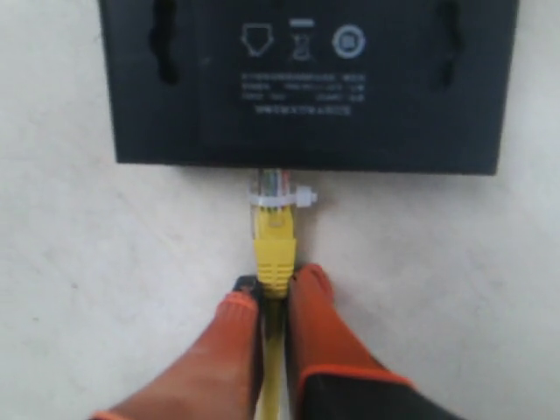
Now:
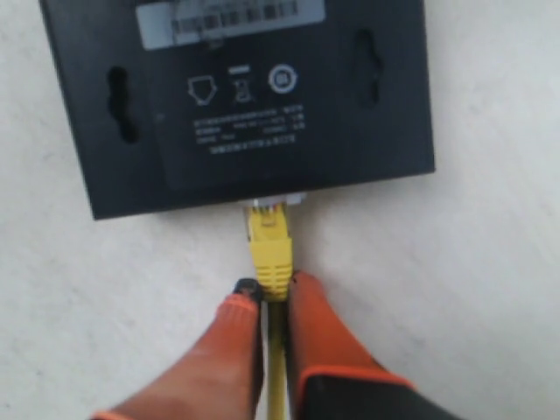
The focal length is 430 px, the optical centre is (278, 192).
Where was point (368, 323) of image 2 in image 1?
[443, 255]
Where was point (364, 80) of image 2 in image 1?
moved
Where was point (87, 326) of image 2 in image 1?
[130, 236]
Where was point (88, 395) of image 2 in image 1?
[125, 313]
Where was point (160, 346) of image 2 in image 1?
[208, 264]
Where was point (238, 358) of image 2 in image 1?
on the gripper
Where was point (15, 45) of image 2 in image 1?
out of view
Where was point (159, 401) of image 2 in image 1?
on the gripper
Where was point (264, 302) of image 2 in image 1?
on the gripper
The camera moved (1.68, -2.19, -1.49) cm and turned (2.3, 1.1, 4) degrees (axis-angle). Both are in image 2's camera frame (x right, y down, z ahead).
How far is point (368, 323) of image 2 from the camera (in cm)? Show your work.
Match in image 1: (443, 255)
Lens distortion: small
With the camera's turn undone = (443, 255) rotated by (-2.3, -1.1, -4) degrees = (439, 261)
Shift in x = 439 - 368 = 71 px
Pixels from centre = 439 - 278 = 161 px
Depth = (focal length * move right - pixels from centre * move ahead) / shift = (430 * 1.68 - 161 * (-1.49)) / 71 = (722.4 - (-239.89)) / 71 = 962.29 / 71 = 13.6 cm
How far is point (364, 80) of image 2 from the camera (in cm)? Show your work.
Match in image 1: it moved, so can't triangulate
Depth by eye ≈ 9.7 cm
